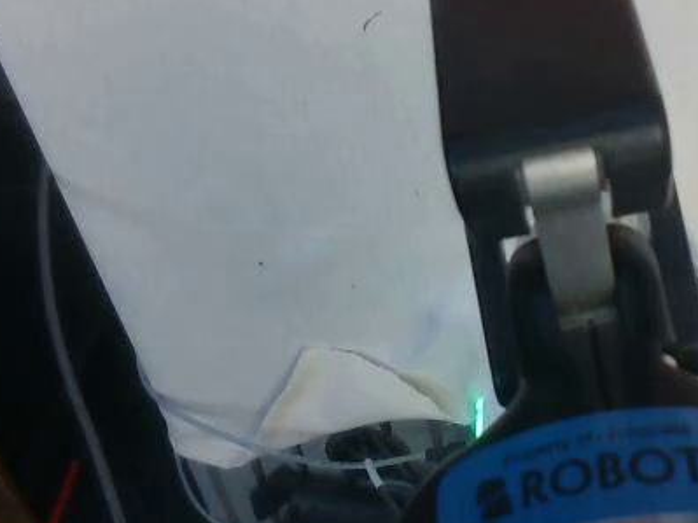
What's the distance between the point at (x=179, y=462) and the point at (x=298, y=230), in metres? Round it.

Close to 0.32 metres.

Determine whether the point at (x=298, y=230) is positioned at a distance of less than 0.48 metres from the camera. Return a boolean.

False

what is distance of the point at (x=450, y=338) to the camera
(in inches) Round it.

Its depth is about 30 inches.

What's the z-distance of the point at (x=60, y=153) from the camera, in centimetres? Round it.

Its depth is about 70 centimetres.

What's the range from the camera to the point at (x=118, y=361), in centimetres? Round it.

Depth: 119 centimetres.

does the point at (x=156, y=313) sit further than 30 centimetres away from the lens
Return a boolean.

True

